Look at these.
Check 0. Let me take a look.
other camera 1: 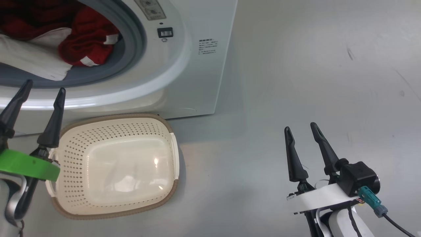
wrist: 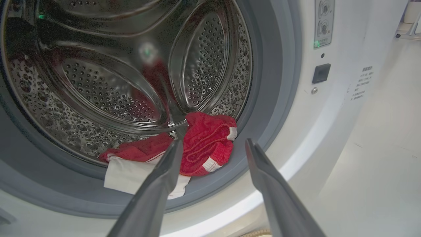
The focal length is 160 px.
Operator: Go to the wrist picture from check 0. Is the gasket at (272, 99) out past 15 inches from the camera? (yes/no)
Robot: no
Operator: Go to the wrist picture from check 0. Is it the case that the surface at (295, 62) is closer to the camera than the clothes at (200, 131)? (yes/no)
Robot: yes
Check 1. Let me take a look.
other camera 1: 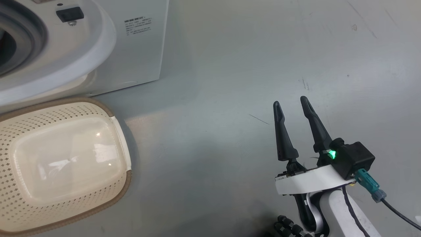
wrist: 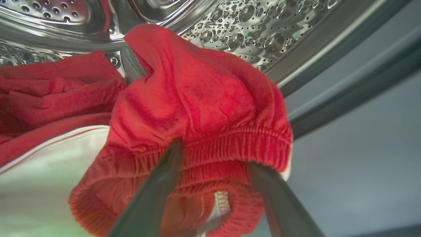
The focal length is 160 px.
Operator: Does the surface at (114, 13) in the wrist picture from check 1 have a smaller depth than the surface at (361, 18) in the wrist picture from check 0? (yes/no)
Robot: no
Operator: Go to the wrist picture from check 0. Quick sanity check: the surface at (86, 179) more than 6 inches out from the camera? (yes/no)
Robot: yes
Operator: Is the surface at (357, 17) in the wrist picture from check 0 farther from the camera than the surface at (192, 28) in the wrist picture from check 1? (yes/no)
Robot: no
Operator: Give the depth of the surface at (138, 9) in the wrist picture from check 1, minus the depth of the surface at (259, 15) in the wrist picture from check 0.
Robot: 4.1 inches
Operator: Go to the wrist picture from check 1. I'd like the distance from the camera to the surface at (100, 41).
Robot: 10.4 inches
